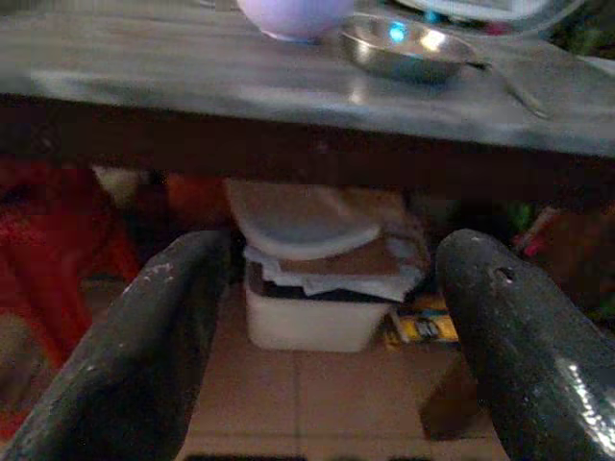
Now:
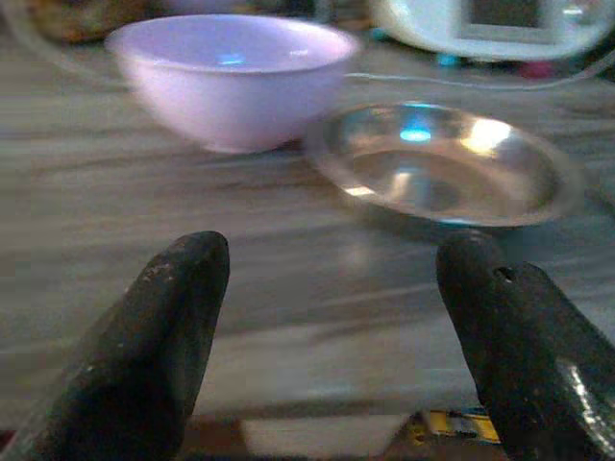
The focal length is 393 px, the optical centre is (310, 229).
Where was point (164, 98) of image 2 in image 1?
out of view
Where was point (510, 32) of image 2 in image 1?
out of view
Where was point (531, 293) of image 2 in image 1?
on the gripper
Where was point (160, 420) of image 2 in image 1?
on the gripper
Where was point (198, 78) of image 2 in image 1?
out of view
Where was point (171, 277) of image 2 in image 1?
on the gripper
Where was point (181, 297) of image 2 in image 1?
on the gripper
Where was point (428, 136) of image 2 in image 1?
[391, 34]
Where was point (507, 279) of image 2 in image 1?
on the gripper
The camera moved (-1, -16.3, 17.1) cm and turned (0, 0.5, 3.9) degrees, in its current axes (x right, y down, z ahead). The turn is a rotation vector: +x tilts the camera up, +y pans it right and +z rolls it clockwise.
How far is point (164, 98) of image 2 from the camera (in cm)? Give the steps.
Match in image 1: out of view, so can't triangulate
Depth by eye: about 21.2 cm
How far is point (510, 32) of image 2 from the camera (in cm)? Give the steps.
Match in image 1: out of view, so can't triangulate
Depth by eye: about 44.5 cm
